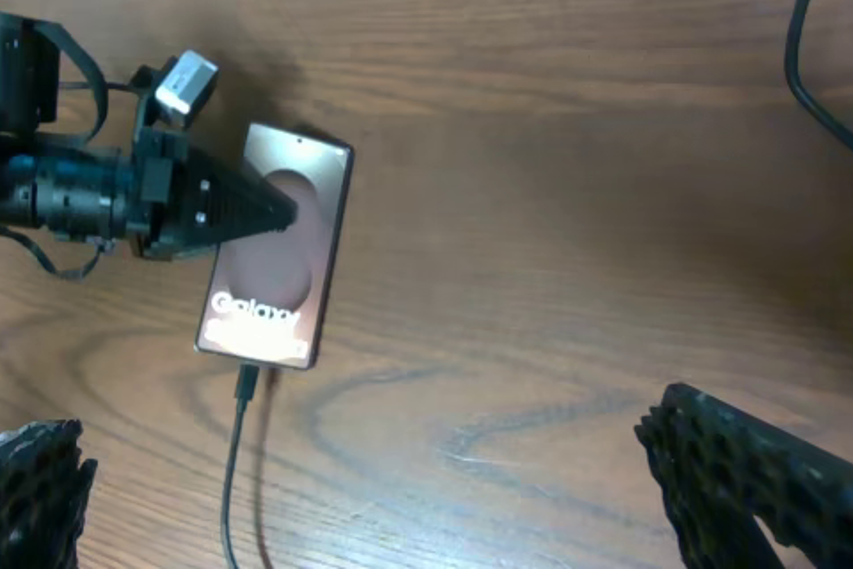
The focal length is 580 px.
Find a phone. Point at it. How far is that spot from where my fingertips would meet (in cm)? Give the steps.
Where the fingertips would meet: pixel (343, 458), depth ≈ 9.5 cm
Phone: pixel (269, 287), depth ≈ 39.9 cm
Forward = object depth - fingertip depth = 39.9 - 9.5 = 30.4 cm
Right of the fingertips ≈ -5.2 cm
Down from the fingertips ≈ -0.7 cm
Total distance = √(forward² + right² + down²) = √(30.4² + (-5.2)² + (-0.7)²) = 30.8 cm
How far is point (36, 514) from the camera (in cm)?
8.1
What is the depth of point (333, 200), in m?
0.411
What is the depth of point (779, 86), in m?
0.343
